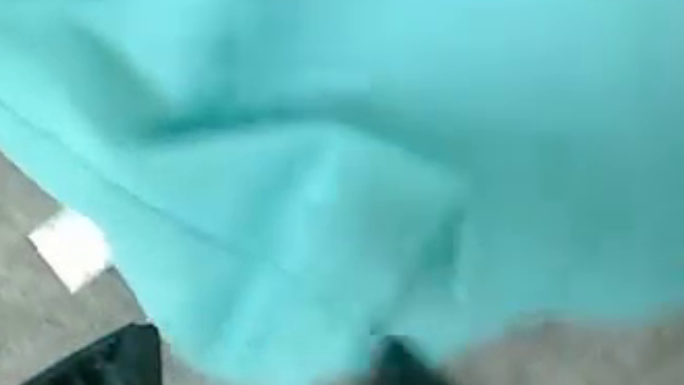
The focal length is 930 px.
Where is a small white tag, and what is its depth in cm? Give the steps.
Pixel: (71, 244)
Edge pixels: (52, 219), (95, 275)
Size in the image = sqrt((95 - 52)^2 + (275 - 219)^2) = 71 px
Actual size: about 1.7 cm
Depth = focal length * actual size / size in the image = 930 * 1.7 / 71 = 22.3 cm
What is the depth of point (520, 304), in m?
0.230
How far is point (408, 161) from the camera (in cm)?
21.2
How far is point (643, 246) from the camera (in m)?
0.224
